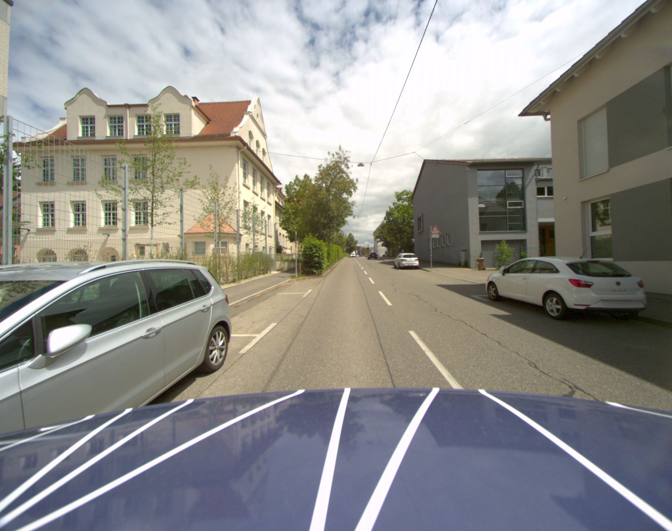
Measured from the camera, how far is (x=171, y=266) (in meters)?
9.42

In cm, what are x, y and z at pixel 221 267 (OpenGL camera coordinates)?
(-526, -10, -1226)

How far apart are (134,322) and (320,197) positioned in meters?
17.7

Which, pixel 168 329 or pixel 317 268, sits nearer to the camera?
pixel 168 329

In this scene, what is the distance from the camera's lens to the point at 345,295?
1091 centimetres

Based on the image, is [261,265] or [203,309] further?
[261,265]

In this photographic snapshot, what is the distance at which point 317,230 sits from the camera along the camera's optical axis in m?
22.5

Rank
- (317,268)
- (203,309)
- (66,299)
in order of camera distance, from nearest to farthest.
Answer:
1. (66,299)
2. (203,309)
3. (317,268)

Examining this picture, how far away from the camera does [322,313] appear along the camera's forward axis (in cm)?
798

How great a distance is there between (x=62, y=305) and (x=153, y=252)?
27.1ft

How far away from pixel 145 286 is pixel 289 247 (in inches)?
2145

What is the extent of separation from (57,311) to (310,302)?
311 inches

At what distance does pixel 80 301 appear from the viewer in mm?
2203

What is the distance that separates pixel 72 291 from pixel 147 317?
7.53 feet

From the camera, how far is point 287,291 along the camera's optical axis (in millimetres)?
12907

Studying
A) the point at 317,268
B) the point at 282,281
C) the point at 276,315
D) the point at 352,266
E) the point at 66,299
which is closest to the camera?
the point at 66,299

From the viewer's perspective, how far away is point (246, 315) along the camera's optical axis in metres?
7.97

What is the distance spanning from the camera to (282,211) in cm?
4551

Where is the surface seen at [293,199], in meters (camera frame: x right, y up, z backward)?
(-7.46, 11.33, -45.07)

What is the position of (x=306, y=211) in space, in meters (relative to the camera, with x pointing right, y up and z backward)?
(-2.49, 4.53, -21.79)

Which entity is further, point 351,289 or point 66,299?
point 351,289

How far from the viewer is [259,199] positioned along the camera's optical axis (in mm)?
28567

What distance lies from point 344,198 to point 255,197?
31.1 feet
